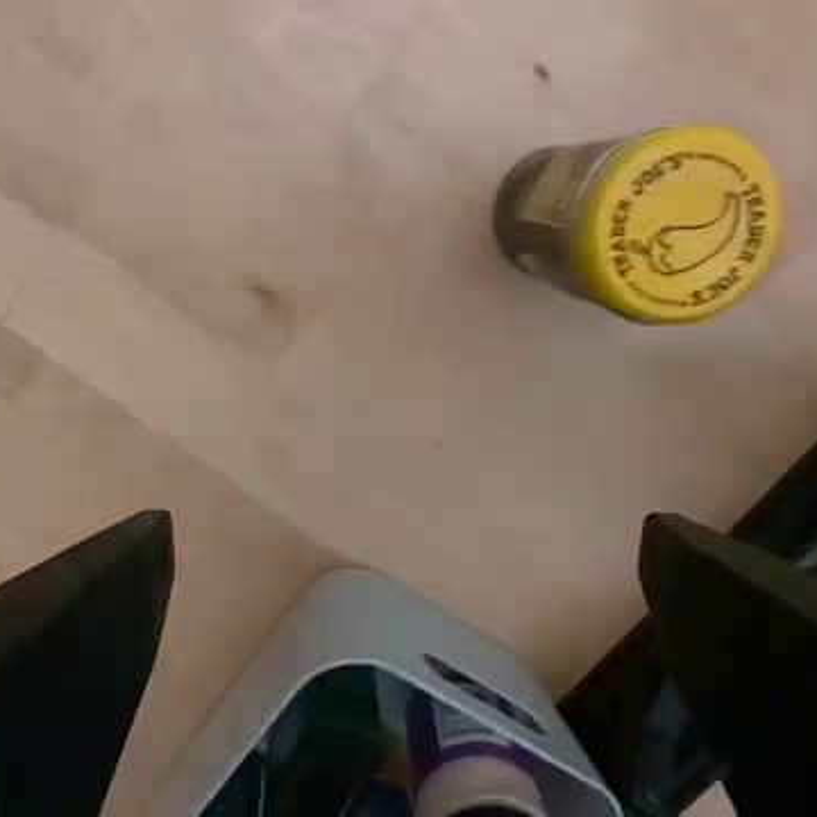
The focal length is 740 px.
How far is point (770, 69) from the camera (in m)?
0.27
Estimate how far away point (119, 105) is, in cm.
26.6
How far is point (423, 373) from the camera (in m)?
0.30
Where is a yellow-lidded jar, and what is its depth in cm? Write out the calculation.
Location: (641, 221)
Endpoints: (637, 135), (637, 321)
Size in pixels = 321 - 135 = 186 px
True size: about 4.5 cm
Distance from the camera = focal length * true size / size in pixels = 740 * 4.5 / 186 = 17.9 cm
